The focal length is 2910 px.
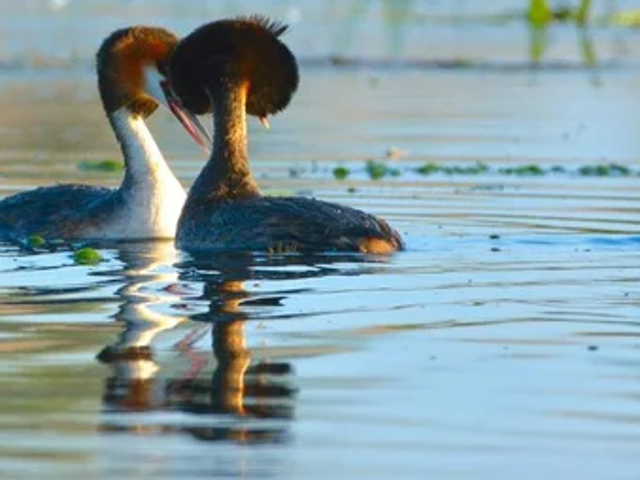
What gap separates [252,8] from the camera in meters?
23.4

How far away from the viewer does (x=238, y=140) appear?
11.5 metres

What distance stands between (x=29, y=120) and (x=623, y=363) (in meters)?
9.37

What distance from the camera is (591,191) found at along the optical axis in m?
12.5

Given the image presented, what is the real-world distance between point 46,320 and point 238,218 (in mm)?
2160

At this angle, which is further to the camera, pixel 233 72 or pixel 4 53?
pixel 4 53

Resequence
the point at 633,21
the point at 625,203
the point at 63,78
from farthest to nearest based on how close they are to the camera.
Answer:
the point at 633,21 > the point at 63,78 > the point at 625,203

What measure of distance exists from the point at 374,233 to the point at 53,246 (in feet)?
4.73

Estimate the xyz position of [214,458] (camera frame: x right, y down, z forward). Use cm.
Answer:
(-23, 48, 635)

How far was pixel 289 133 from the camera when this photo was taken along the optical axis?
1577cm

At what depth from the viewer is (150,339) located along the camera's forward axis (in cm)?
826

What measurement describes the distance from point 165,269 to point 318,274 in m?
0.76

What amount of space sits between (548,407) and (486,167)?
21.4 feet

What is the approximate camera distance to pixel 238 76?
1146cm

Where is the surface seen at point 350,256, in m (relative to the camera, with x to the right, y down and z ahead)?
(0.11, 0.06, 10.29)

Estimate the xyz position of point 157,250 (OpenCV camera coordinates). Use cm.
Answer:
(-62, 4, 1112)

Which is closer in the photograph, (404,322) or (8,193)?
(404,322)

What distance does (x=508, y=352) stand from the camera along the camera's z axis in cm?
792

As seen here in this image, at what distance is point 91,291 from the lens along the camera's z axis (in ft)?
31.2

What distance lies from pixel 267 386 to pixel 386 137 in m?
8.12

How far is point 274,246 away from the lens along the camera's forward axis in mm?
10549

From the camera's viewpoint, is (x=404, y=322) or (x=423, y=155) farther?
(x=423, y=155)

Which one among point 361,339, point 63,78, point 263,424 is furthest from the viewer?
point 63,78
